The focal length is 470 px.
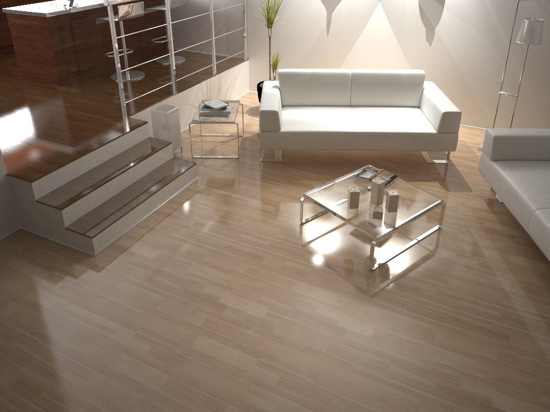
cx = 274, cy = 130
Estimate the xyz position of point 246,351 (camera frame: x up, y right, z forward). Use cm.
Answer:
(-116, -15, 247)

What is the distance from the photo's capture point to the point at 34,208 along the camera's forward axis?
333 cm

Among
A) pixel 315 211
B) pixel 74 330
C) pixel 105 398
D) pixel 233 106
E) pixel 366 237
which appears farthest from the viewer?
pixel 233 106

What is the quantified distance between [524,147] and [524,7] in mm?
1736

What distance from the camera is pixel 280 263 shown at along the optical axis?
312 cm

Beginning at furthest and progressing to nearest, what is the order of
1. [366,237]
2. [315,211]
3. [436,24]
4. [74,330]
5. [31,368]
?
[436,24]
[315,211]
[366,237]
[74,330]
[31,368]

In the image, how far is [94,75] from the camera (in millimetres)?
5520

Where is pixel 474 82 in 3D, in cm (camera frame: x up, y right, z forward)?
(52, 214, 505)

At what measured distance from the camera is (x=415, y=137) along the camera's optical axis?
418 centimetres

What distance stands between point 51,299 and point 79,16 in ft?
11.1

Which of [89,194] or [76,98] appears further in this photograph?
[76,98]

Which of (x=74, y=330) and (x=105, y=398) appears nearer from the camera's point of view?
(x=105, y=398)

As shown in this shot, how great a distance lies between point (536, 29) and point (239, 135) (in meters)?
2.95

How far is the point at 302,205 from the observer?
3457 millimetres

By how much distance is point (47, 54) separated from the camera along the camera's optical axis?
16.6 ft

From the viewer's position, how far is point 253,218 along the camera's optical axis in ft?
11.8

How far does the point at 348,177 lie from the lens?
3679mm

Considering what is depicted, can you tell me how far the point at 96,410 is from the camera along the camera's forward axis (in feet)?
7.12

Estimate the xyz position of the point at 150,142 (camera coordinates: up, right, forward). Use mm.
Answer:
(-103, -1099, 4157)

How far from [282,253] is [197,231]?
0.66m

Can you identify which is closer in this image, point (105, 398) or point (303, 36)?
point (105, 398)

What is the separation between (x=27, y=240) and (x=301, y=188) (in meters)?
2.11

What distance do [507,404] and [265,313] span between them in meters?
1.28
